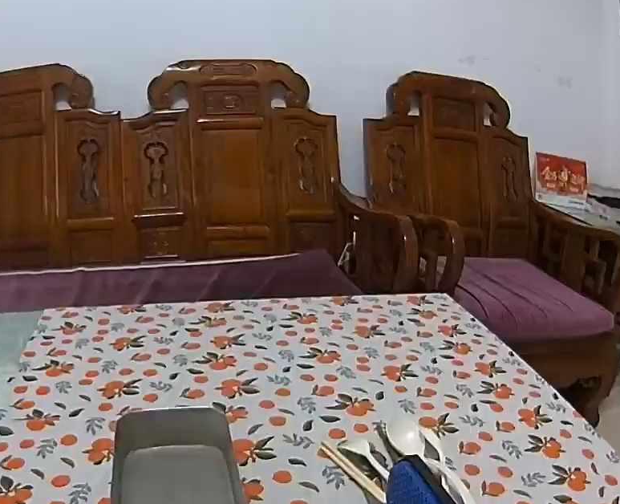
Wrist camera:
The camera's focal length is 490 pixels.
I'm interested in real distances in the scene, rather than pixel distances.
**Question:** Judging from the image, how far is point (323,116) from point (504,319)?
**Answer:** 0.88 meters

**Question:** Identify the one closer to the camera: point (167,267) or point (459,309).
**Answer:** point (459,309)

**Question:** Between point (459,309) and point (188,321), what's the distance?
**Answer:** 0.56 meters

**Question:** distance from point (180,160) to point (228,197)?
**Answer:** 0.20 meters

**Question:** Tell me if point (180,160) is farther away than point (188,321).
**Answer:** yes

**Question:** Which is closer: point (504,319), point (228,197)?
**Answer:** point (504,319)

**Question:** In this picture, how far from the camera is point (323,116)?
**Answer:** 1.64 meters

